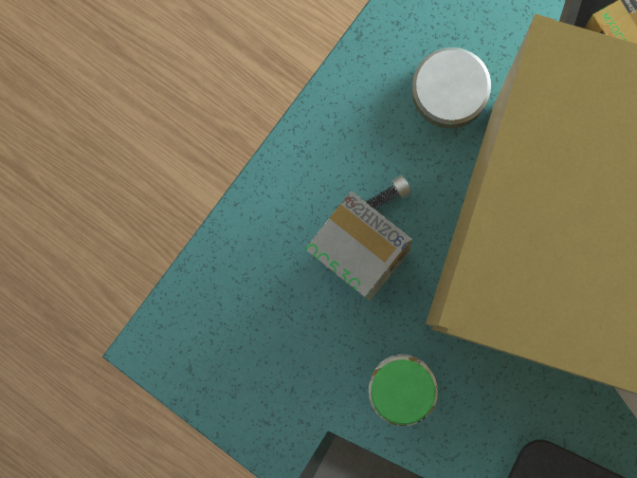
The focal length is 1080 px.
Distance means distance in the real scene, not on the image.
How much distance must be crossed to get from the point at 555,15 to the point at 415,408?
467 millimetres

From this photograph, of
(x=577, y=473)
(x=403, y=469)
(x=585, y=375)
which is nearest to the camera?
(x=585, y=375)

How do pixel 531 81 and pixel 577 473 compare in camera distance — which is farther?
pixel 577 473

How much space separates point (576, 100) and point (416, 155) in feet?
1.223

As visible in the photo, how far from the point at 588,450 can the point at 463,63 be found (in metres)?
0.440

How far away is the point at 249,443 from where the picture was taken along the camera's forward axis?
3.904 ft

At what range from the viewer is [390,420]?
1078 millimetres

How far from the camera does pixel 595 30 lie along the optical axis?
88.0 cm

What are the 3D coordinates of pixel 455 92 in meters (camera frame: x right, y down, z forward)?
(0.149, -0.159, 1.168)

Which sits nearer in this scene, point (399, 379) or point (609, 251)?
point (609, 251)

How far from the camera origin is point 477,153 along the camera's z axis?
1.197 meters

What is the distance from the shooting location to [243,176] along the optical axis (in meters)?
1.213

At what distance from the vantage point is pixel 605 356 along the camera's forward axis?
824 mm

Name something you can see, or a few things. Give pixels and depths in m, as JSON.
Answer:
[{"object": "box", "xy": [360, 246], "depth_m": 1.010}, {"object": "jar", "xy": [403, 390], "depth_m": 1.079}, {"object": "bolt", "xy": [391, 193], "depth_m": 1.182}, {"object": "can", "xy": [451, 87], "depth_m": 1.169}]

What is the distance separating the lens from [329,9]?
2056 mm

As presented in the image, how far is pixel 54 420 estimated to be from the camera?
6.670 ft

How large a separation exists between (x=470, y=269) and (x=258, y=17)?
132.9cm

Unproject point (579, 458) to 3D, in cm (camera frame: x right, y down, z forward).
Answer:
(28.0, 23.5, 115.4)
